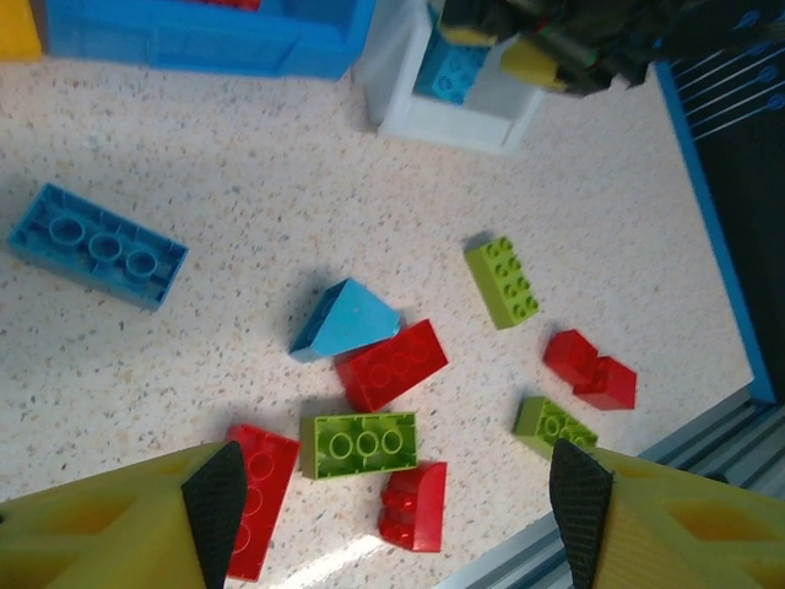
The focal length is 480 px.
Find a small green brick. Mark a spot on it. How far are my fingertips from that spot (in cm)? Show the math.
Where the fingertips would meet: pixel (398, 469), depth ≈ 9.3 cm
Small green brick: pixel (494, 264), depth ≈ 34.7 cm
Forward = object depth - fingertip depth = 34.7 - 9.3 = 25.4 cm
Right of the fingertips ≈ 7.3 cm
Down from the fingertips ≈ -5.6 cm
Distance = √(forward² + right² + down²) = √(25.4² + 7.3² + (-5.6)²) = 27.0 cm
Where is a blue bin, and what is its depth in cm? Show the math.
Pixel: (296, 37)
Edge pixels: (48, 39), (364, 39)
Apparent size = 364 - 48 = 316 px
Physical size ≈ 15.3 cm
Distance from the camera = focal length × physical size / apparent size = 480 × 15.3 / 316 = 23.2 cm
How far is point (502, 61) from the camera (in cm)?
32.8
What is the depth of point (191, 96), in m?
0.273
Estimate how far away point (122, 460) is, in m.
0.216
